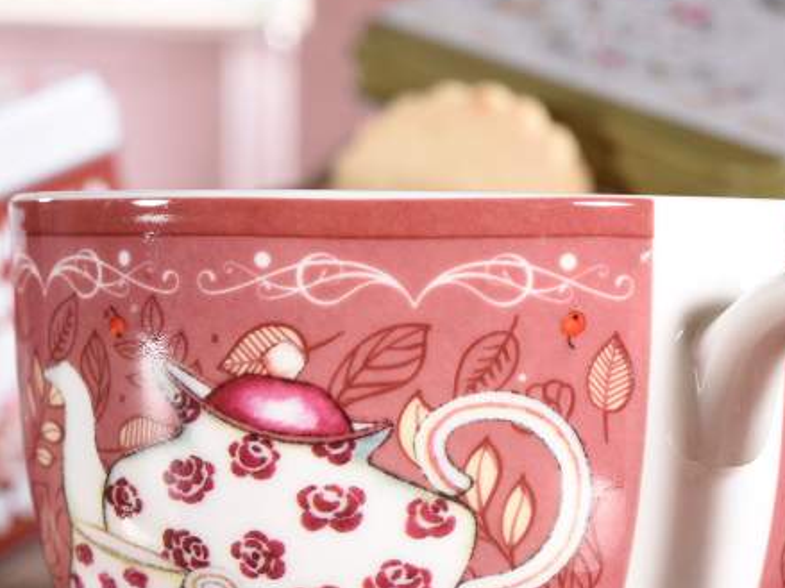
- Please tell me the depth of the yellow pastry as seen from the camera. In m, please. No need to be exact.
= 0.46
- If I'm looking through this camera, how far away is the cup rim, in m? No need to be exact.
= 0.27
- depth of pixel (653, 483)
In m, please. No need to be exact.
= 0.28
- Is the separation between pixel (464, 554) and the camera under 0.19 meters? Yes or no?
= no
- Report the depth value at pixel (671, 512). In m, please. No need to be exact.
= 0.28
